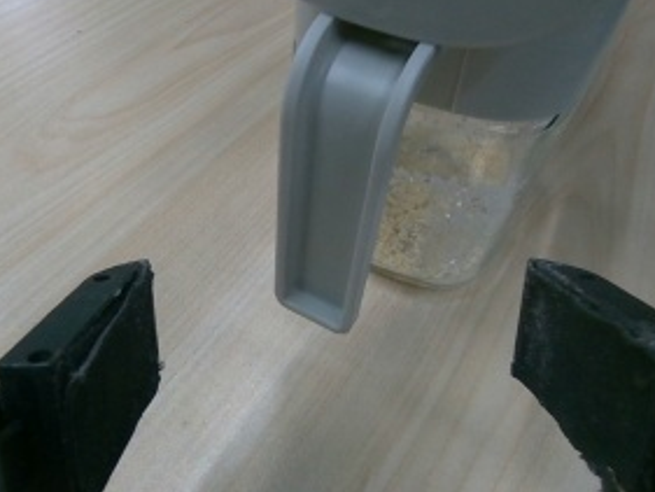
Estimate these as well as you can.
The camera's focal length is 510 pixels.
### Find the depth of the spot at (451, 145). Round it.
Its depth is about 5 inches.

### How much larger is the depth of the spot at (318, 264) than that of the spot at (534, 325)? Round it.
About 1 inch.

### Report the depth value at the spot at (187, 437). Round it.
The depth is 5 inches.

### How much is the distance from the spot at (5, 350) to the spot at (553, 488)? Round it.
Approximately 6 inches.

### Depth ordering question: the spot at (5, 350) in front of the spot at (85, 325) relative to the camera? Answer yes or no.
No.

